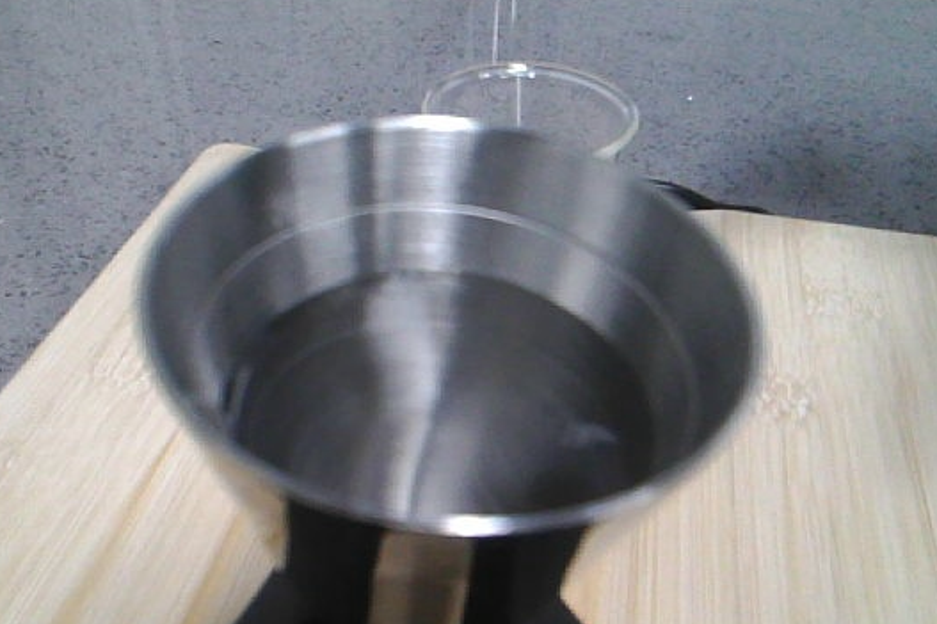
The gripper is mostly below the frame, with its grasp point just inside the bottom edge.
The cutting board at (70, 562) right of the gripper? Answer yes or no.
No.
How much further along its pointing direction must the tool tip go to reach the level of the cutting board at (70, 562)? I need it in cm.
5.8 cm.
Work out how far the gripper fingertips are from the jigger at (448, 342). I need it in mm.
43 mm.
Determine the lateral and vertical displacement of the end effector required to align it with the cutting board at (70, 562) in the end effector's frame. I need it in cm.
6.8 cm to the left, then 3.3 cm down.
